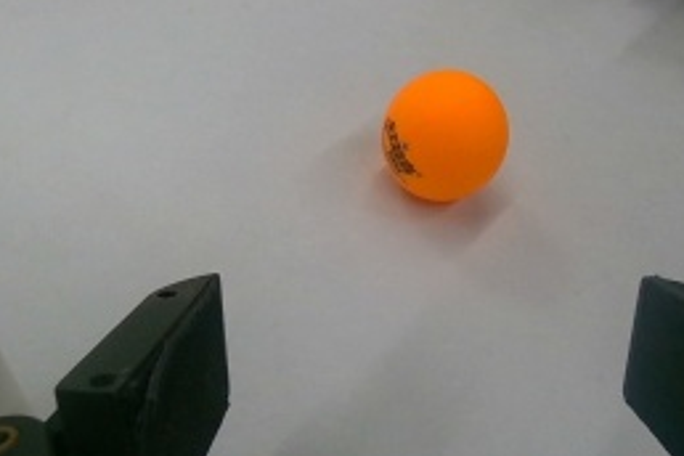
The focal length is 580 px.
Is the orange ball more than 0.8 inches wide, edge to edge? yes
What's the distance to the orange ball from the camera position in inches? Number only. 7
